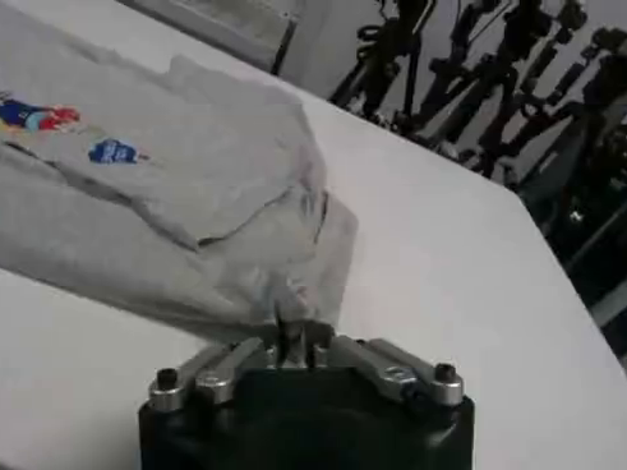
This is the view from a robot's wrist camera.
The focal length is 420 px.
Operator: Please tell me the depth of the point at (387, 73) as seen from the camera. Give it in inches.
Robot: 39.3in
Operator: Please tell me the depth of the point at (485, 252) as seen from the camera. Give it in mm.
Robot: 495mm
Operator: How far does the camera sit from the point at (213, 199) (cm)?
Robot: 31.9cm
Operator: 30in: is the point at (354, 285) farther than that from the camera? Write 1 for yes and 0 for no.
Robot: 0
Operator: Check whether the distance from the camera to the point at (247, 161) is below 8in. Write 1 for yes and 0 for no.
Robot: 0
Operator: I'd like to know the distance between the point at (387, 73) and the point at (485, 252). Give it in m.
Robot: 0.639m
